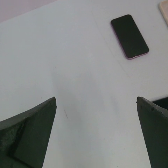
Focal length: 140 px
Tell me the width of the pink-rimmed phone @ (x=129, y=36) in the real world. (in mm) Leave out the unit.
70
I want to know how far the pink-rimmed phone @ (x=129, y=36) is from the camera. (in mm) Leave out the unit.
410
